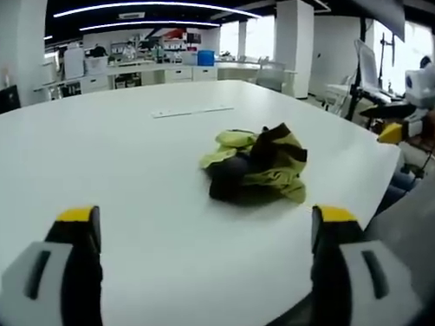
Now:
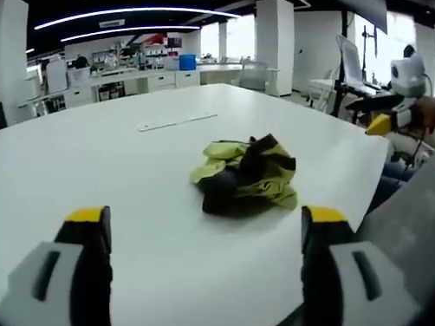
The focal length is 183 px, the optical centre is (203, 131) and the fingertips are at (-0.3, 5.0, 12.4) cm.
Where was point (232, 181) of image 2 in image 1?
[242, 167]
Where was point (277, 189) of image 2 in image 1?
[286, 180]
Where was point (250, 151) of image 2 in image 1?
[262, 138]
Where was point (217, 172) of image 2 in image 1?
[227, 157]
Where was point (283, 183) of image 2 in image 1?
[293, 175]
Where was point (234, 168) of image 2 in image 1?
[245, 155]
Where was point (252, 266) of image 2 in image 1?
[256, 255]
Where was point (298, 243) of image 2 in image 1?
[308, 242]
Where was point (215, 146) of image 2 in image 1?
[228, 135]
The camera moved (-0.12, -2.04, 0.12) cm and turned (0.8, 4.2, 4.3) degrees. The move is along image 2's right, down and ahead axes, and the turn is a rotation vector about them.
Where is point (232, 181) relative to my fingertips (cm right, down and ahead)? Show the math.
Match in image 1: (242, 167)
Lens distortion: too large to triangulate
Depth by eye ≈ 24.9 cm
Right of the camera ≈ 4.1 cm
Down from the camera ≈ 6.9 cm
From the fingertips = (right, down, depth) − fingertips = (4.1, 6.9, 24.9) − (-0.3, 5.0, 12.4) = (4.4, 1.9, 12.5) cm
Would closing now pinch that exact spot? no
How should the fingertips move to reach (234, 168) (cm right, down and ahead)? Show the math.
Match in image 1: (245, 155)
Lens distortion: too large to triangulate
Depth by eye ≈ 26.7 cm
Right of the camera = (x − centre x) × depth ÷ focal length = (234 − 203) × 26.7 ÷ 183 = 4.5 cm
Down from the camera = (y − centre y) × depth ÷ focal length = (168 − 131) × 26.7 ÷ 183 = 5.4 cm
From the fingertips = (right, down, depth) − fingertips = (4.5, 5.4, 26.7) − (-0.3, 5.0, 12.4) = (4.8, 0.4, 14.3) cm
Would closing now pinch that exact spot? no
